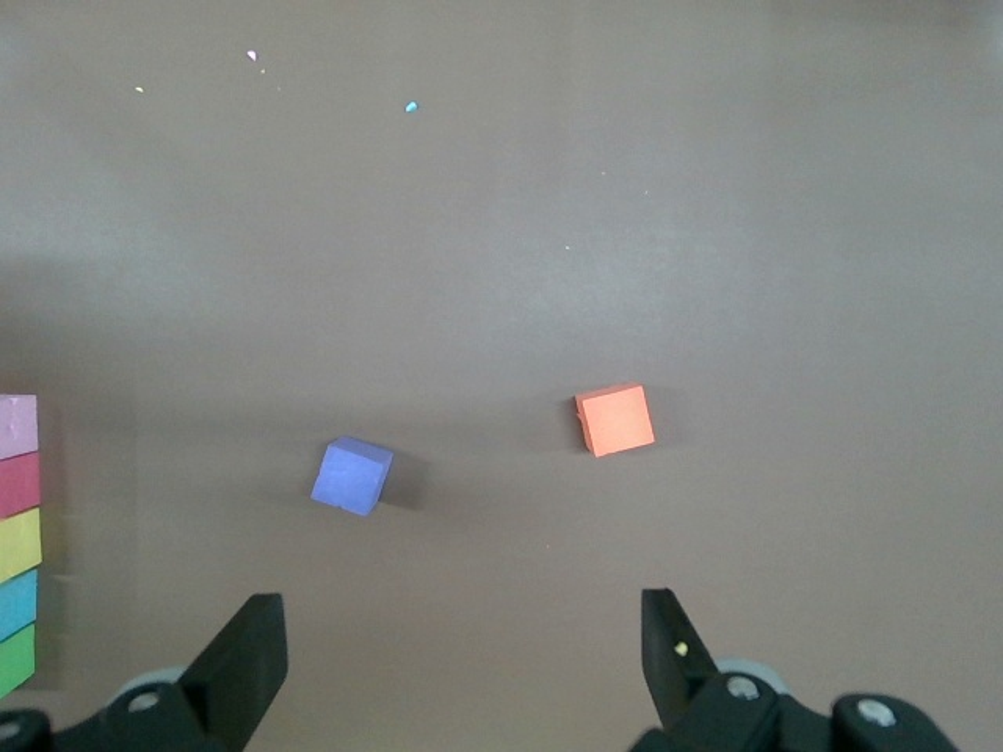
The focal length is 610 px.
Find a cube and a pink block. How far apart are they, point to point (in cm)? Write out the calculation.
Cube: at (356, 466), depth ≈ 61.0 cm
Pink block: at (19, 408), depth ≈ 64.0 cm
Gap in the image plane ≈ 37.3 cm
Depth gap = 64.0 - 61.0 = 3.0 cm
Straight-line distance = sqrt(gap in the image plane^2 + depth gap^2) = sqrt(37.3^2 + 3.0^2) = 37.4 cm
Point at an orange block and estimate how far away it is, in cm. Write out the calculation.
Pixel: (615, 415)
Opposite edges: (583, 427), (648, 410)
Span in the image = sqrt((648 - 583)^2 + (427 - 410)^2) = 67 px
True span ≈ 6.7 cm
Distance = focal length * true span / span in the image = 610 * 6.7 / 67 = 61.0 cm
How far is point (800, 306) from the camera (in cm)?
65.2
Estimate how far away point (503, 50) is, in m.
0.63
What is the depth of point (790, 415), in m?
0.66
